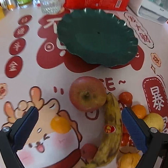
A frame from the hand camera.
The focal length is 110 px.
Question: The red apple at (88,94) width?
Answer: Roughly 6.2 centimetres

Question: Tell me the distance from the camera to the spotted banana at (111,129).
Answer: Roughly 15.9 centimetres

